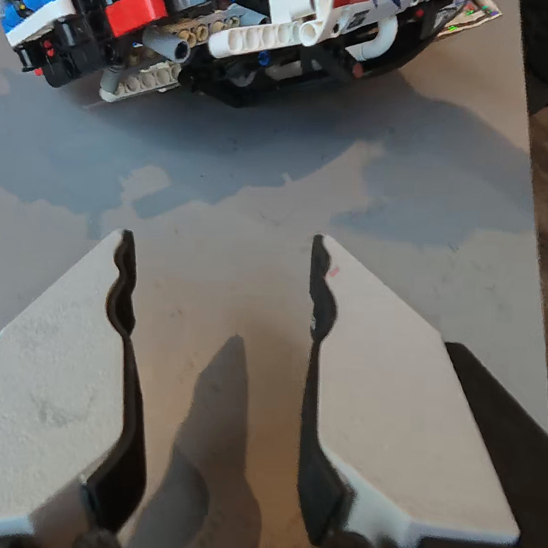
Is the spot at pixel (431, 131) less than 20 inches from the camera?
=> yes
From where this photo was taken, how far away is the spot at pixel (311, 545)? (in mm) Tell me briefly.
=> The spot at pixel (311, 545) sits 161 millimeters from the camera.
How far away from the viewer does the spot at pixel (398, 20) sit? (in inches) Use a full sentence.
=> Relative to the camera, the spot at pixel (398, 20) sits at a depth of 8.4 inches.
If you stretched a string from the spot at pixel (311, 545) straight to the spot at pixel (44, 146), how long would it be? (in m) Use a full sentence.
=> The distance separating the spot at pixel (311, 545) and the spot at pixel (44, 146) is roughly 0.177 meters.
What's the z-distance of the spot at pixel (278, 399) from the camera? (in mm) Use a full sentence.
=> From the lens, the spot at pixel (278, 399) is about 183 millimeters away.
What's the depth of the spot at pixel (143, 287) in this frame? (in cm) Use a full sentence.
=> From the lens, the spot at pixel (143, 287) is about 17.8 centimeters away.
